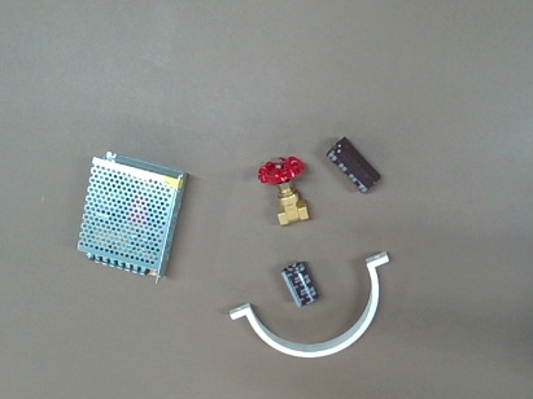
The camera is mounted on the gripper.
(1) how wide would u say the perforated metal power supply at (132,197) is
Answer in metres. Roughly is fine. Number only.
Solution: 0.10
